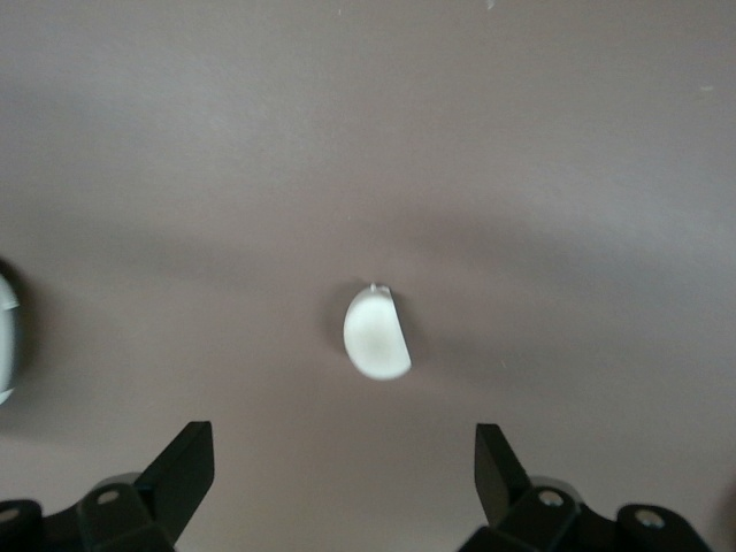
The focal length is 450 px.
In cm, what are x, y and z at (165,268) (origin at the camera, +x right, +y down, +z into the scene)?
(-15.6, -0.9, 33.6)

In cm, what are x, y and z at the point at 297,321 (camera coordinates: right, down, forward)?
(-5.8, 3.1, 34.7)

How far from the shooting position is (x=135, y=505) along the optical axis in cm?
10.5

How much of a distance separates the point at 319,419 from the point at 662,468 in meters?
0.299

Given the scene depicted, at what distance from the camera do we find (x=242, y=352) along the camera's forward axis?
1.157ft

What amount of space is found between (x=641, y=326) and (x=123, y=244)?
403 millimetres

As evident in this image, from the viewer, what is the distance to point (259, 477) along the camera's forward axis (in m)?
0.381

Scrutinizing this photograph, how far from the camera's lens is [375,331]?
0.322m

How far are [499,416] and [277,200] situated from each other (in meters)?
0.248

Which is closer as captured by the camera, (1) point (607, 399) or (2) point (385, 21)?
(2) point (385, 21)

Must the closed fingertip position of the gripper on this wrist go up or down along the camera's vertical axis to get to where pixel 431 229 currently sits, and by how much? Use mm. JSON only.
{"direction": "up", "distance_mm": 100}

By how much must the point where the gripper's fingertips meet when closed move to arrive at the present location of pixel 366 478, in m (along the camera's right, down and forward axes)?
(0.006, 0.108, 0.217)

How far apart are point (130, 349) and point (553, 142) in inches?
14.06

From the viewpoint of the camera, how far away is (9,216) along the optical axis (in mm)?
326

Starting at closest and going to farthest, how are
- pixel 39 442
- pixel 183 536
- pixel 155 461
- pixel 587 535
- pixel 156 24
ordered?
1. pixel 587 535
2. pixel 155 461
3. pixel 156 24
4. pixel 39 442
5. pixel 183 536

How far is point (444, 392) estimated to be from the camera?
1.188 feet

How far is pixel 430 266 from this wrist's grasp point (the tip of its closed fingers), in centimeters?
19.5

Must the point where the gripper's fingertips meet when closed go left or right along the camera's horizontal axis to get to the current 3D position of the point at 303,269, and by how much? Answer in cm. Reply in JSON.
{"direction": "left", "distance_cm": 4.1}

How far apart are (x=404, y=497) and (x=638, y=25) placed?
400mm

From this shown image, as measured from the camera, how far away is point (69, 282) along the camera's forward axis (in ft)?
1.110

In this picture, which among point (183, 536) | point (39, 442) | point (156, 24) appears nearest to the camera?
point (156, 24)

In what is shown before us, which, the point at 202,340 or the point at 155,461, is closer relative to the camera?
the point at 155,461

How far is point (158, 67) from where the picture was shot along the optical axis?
0.301m

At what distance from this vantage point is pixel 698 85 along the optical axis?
1.003ft

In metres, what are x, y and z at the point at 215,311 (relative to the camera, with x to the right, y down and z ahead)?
(-0.121, 0.023, 0.344)

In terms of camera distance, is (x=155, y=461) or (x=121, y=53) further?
(x=121, y=53)
